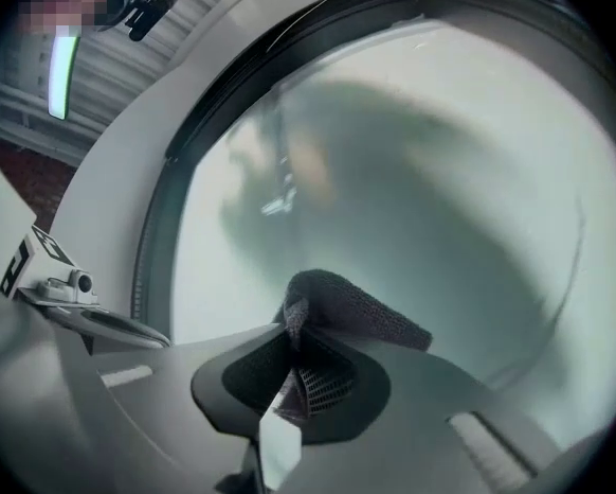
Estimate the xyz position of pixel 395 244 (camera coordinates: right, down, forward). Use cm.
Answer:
(5.8, -0.2, 10.0)

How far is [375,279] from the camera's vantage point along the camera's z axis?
4.00 inches

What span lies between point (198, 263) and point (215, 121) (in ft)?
1.295

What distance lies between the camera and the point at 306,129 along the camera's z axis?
0.583 ft

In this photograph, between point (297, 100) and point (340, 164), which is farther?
point (297, 100)

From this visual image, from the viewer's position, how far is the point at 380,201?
11.2cm

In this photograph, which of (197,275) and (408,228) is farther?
(197,275)

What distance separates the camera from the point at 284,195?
168 mm

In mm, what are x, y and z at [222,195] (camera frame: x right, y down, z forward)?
(-151, -92, 256)

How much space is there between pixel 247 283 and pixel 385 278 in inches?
5.45

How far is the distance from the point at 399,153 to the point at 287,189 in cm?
11.4

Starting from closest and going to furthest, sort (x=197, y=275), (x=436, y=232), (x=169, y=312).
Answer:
(x=436, y=232) < (x=197, y=275) < (x=169, y=312)

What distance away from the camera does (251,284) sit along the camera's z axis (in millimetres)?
164

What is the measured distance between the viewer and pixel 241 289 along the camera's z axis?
17.0 centimetres

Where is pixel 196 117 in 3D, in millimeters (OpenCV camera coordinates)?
(-304, -362, 311)

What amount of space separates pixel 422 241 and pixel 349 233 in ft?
0.167

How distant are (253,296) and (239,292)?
2.6 centimetres

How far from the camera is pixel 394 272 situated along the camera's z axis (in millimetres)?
96

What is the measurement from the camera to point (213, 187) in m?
0.295

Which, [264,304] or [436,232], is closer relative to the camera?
[436,232]

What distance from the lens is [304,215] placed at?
0.480ft

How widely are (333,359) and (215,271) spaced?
20.5 centimetres

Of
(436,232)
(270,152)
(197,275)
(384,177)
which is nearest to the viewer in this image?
(436,232)
